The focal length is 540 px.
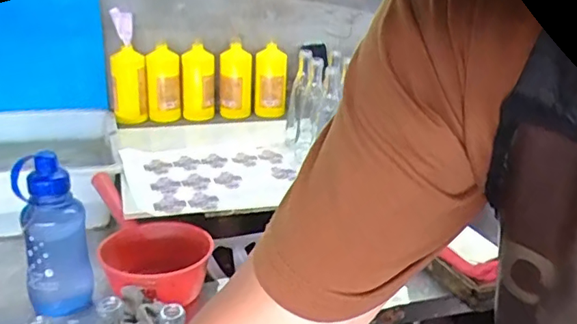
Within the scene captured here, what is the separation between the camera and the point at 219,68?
61.90 inches

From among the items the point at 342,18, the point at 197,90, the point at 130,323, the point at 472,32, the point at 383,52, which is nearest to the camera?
the point at 472,32

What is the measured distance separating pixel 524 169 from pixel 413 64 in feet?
0.214

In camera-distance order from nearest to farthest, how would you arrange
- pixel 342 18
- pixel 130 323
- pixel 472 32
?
pixel 472 32 → pixel 130 323 → pixel 342 18

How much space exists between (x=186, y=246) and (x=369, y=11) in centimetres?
112.6

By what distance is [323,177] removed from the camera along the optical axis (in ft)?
0.857

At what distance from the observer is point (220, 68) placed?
1.581m

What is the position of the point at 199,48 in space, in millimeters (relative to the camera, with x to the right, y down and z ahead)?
(-271, -349, 1648)

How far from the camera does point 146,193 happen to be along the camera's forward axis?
1077 millimetres

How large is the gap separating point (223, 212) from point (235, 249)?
0.093 metres

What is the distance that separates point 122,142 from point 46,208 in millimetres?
512

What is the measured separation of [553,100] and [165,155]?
1032 mm

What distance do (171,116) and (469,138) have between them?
1366 millimetres

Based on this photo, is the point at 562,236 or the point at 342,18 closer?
the point at 562,236

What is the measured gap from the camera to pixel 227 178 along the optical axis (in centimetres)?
110.1

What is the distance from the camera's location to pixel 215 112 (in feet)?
5.132

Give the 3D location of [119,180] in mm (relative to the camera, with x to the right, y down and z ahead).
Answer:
(-333, 36, 1064)

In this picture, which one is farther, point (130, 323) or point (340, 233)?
point (130, 323)

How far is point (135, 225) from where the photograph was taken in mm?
925

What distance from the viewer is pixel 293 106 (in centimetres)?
132.9

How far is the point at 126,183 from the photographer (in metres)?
1.058

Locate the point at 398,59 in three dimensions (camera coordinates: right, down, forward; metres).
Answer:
(0.048, -0.045, 0.237)

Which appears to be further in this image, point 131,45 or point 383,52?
point 131,45
